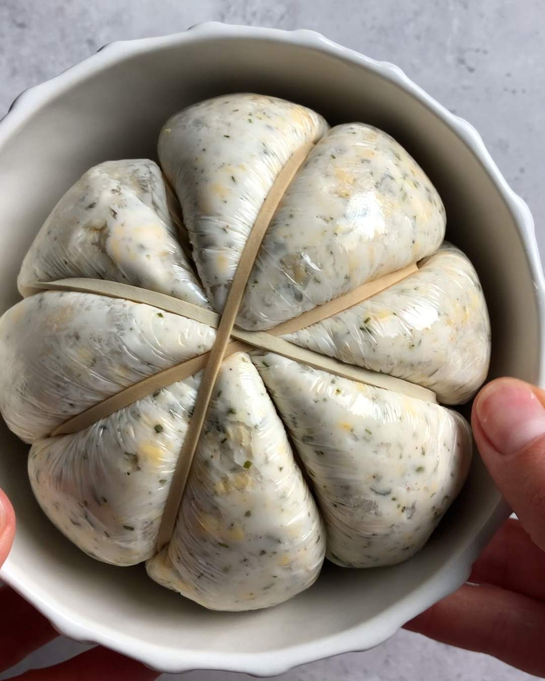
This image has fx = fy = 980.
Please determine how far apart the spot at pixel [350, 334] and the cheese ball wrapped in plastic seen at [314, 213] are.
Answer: 3.1 cm.
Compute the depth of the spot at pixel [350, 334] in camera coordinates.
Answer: 23.8 cm.
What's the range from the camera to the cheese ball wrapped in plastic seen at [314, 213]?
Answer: 24.0 cm.
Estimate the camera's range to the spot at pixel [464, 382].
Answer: 26.0 cm.
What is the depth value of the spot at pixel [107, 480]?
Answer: 23.9 cm.
